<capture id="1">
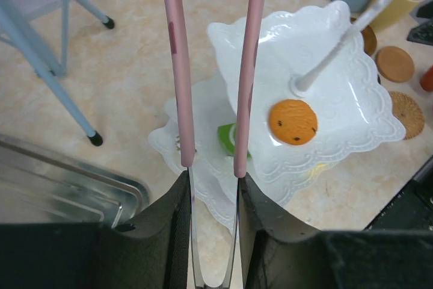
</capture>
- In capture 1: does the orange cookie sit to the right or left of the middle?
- Right.
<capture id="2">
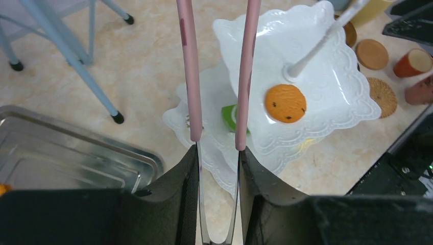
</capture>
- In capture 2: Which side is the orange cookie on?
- Right.
